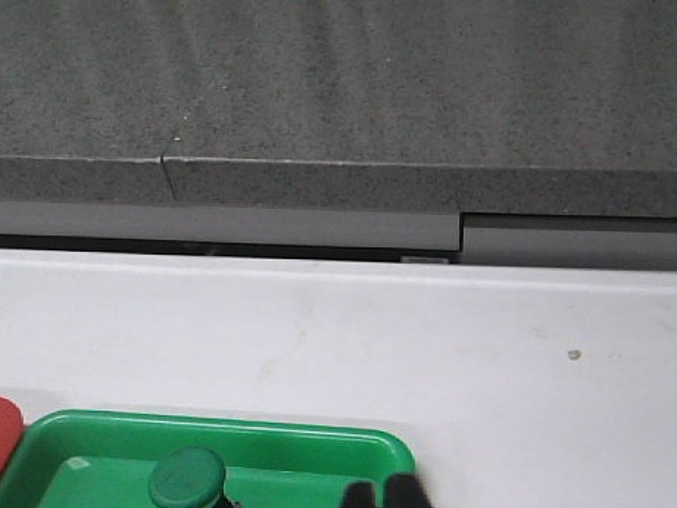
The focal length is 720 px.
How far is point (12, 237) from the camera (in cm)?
64.1
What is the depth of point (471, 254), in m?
0.596
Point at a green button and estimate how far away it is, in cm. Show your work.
Location: (189, 477)
Edge pixels: (150, 480), (224, 480)
Size in the image = 224 − 150 = 74 px
Physical size ≈ 3.7 cm
Distance from the camera = focal length × physical size ÷ size in the image = 720 × 3.7 ÷ 74 = 36.0 cm
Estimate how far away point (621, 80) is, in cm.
59.2
